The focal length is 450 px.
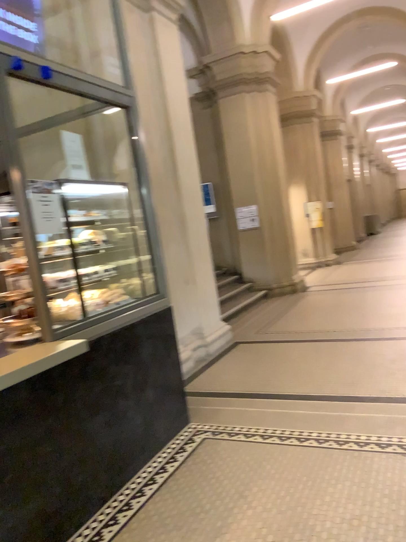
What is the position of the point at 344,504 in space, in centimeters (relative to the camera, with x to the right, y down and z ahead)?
(70, 116, 224)

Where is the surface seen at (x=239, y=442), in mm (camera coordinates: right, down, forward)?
(236, 1160, 3027)

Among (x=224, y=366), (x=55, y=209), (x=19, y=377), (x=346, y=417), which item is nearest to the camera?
(x=19, y=377)

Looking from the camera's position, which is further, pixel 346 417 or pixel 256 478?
pixel 346 417

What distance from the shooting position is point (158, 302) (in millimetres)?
3316

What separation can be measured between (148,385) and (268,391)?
121cm

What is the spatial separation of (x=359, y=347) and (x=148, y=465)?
2.64 meters

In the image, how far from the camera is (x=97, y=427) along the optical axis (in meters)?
2.60

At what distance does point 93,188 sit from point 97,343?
3.32 feet

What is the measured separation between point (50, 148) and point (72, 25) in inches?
43.9

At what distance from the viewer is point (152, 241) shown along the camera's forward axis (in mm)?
3441

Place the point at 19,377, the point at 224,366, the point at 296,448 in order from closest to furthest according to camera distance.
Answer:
1. the point at 19,377
2. the point at 296,448
3. the point at 224,366

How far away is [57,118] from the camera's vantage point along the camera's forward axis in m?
3.59

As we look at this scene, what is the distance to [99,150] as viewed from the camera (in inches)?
163

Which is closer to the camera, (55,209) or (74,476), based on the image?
(74,476)

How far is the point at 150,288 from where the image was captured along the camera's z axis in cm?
371

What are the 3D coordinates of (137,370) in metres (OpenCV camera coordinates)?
(-0.44, 0.67, 3.00)

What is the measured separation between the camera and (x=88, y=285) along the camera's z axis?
10.6ft

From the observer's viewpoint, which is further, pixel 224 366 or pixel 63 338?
pixel 224 366

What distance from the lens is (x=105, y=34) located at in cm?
408

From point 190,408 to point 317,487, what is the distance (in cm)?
149

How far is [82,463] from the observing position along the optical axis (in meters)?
2.46

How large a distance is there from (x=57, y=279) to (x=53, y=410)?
865 millimetres
